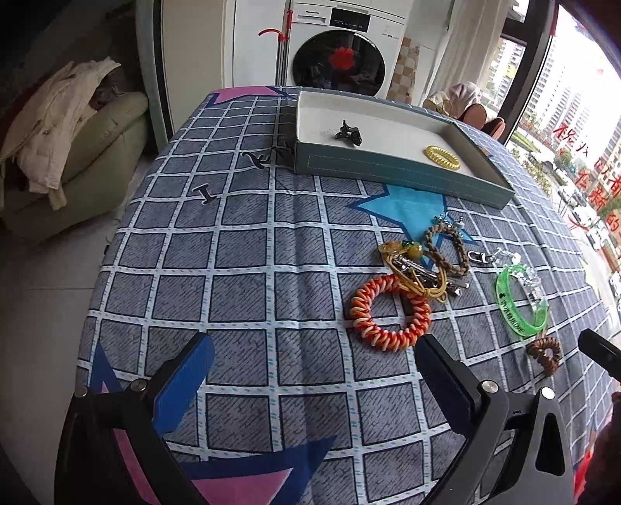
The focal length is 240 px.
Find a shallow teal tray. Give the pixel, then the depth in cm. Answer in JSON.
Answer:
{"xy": [388, 168], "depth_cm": 21.4}

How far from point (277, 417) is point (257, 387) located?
20mm

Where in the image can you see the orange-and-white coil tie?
(390, 312)

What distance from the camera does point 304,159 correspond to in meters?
0.206

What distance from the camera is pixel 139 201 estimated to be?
7.15 inches

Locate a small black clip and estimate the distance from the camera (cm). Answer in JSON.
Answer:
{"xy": [349, 134], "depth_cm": 25.7}

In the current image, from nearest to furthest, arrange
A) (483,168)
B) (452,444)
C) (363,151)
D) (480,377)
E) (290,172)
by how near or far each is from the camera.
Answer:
(452,444), (480,377), (363,151), (290,172), (483,168)

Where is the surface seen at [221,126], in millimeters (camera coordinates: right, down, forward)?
(-130, -196, 279)

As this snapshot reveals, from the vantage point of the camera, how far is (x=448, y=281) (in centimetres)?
16.1

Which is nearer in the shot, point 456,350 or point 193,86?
point 456,350

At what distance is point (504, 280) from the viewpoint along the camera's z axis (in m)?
0.169

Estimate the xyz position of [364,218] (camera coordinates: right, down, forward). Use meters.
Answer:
(0.043, -0.039, 0.196)

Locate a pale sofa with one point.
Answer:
(97, 155)

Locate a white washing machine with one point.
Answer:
(342, 51)

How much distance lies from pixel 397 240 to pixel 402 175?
0.263ft

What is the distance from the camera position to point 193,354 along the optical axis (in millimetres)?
86

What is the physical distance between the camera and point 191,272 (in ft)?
0.503

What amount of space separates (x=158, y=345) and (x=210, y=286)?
0.054 meters

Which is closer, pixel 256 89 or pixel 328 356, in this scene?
pixel 328 356

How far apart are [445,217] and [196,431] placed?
272 millimetres

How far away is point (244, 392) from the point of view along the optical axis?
0.382 ft

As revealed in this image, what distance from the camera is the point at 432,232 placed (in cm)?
18.8

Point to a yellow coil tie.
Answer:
[443,157]
